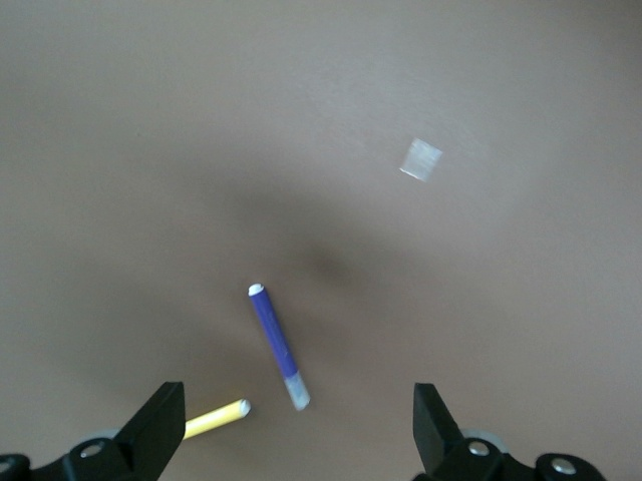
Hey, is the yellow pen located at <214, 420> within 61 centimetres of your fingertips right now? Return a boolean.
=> True
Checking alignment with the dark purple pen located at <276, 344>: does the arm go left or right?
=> Left.
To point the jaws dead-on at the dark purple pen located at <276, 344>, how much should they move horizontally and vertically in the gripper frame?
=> Left 3.6 centimetres and down 5.2 centimetres.
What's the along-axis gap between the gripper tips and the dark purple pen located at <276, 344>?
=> Around 20.7 centimetres.
